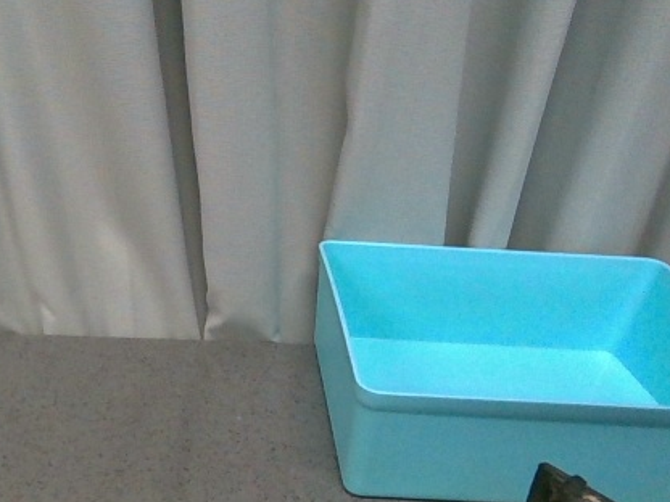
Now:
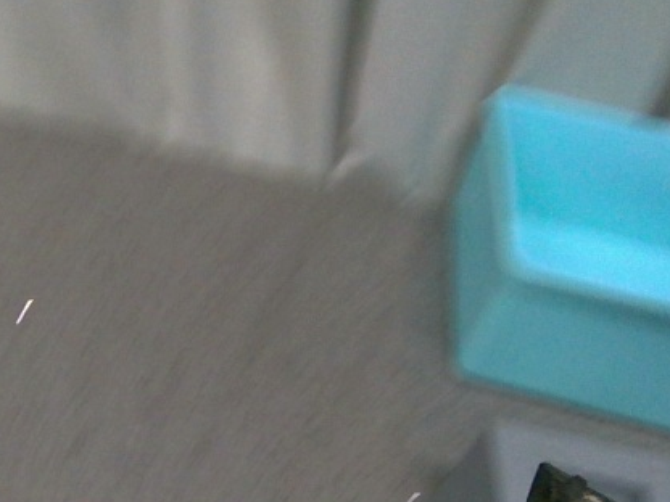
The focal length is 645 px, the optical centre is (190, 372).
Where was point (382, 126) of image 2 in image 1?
[232, 289]
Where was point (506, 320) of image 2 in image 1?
[371, 440]
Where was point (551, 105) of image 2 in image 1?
[368, 248]
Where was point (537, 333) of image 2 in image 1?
[401, 445]
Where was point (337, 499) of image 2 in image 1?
out of view
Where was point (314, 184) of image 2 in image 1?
[187, 348]
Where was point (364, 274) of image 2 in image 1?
[247, 421]
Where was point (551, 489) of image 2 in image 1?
on the gripper
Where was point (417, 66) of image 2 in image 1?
[248, 237]
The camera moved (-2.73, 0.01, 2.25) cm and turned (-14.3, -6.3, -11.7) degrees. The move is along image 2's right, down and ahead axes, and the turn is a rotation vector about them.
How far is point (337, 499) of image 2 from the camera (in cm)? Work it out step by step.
Match in image 1: out of view, so can't triangulate
Estimated depth ≈ 37.0 cm
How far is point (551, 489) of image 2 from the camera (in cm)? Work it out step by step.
Match in image 1: it moves with the camera, so can't triangulate
Estimated depth ≈ 9.5 cm
